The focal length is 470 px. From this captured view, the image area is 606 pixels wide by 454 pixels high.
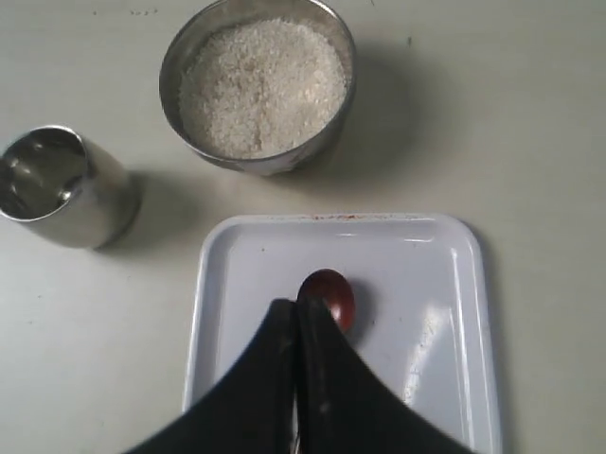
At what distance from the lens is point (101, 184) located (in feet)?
1.03

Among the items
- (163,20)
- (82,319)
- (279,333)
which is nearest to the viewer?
(279,333)

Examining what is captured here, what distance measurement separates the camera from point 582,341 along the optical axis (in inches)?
11.63

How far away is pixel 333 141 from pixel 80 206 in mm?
187

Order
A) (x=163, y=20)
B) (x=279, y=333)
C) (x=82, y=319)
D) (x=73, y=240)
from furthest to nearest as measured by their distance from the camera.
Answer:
1. (x=163, y=20)
2. (x=82, y=319)
3. (x=73, y=240)
4. (x=279, y=333)

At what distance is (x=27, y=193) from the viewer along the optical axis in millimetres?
328

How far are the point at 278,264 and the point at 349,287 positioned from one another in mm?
58

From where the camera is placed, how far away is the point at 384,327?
31.2 cm

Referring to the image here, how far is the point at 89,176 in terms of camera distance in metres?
0.30

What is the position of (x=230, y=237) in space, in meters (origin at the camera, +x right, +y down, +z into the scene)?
(-0.053, 0.023, 0.347)

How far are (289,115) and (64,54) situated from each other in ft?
0.81

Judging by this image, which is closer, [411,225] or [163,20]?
[411,225]

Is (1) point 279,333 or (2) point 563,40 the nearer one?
(1) point 279,333

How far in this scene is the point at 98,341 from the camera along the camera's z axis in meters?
0.34

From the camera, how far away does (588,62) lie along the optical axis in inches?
14.17

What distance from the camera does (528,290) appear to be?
0.31 metres

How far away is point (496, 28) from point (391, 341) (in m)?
0.26

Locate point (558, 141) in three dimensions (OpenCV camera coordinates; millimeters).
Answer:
(186, -48, 342)

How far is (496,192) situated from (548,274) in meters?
0.07

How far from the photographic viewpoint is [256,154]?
321 millimetres

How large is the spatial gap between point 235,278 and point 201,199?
7.1cm

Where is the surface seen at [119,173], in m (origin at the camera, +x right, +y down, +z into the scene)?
(-0.132, -0.025, 0.340)

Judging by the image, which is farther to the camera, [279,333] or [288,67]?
[288,67]
